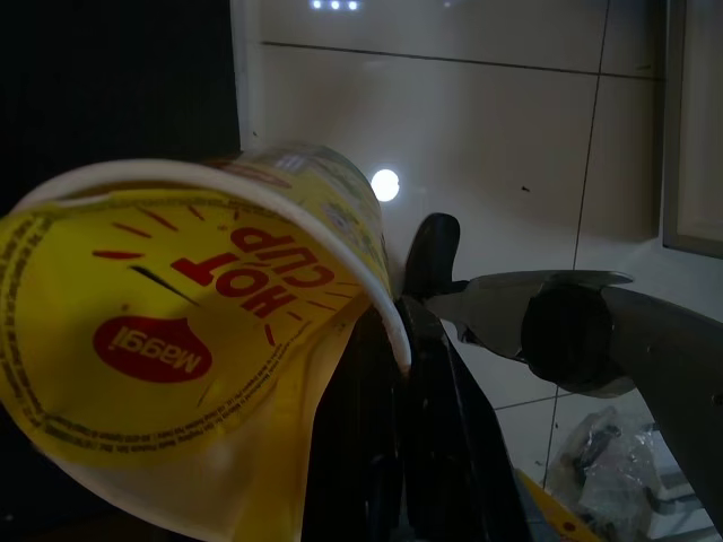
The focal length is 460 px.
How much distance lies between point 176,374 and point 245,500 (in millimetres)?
37

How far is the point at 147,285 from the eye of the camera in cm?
10.1

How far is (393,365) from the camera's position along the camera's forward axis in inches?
2.99

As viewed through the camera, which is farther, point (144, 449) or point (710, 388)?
point (710, 388)

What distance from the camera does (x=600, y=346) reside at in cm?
33.9

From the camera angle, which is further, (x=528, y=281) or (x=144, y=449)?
(x=528, y=281)

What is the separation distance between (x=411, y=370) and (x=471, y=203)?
65.8 centimetres

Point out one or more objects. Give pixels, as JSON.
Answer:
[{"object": "yellow noodle cup", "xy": [181, 339]}]

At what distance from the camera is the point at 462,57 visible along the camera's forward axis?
25.33 inches

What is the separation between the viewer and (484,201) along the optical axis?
2.319 ft

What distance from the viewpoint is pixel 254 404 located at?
0.424 feet

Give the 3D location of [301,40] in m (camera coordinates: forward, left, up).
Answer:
(0.578, 0.076, 0.286)

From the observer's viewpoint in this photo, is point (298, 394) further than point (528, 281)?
No

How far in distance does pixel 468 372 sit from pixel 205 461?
63mm

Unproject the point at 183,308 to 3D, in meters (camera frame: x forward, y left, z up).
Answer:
(0.111, 0.043, -0.010)

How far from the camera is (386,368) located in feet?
0.247

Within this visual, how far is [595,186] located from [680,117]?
6.46 inches

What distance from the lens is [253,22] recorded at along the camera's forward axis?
0.553 m
